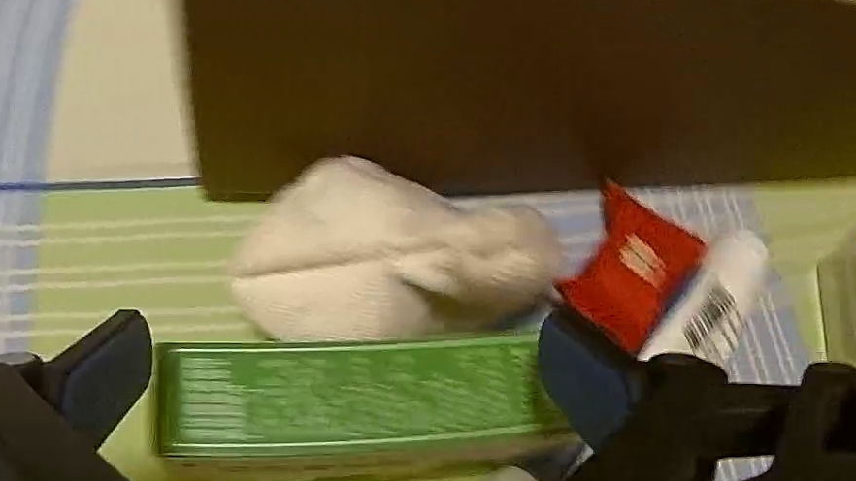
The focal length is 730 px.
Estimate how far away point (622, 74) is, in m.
0.212
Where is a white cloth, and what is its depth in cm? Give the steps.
Pixel: (352, 255)
Edge pixels: (239, 248), (560, 248)
Size in pixels = 560 - 239 = 321 px
Physical size ≈ 9.3 cm
Depth = focal length × physical size / size in pixels = 730 × 9.3 / 321 = 21.1 cm
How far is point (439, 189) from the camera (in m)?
0.263
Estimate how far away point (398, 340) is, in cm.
18.0
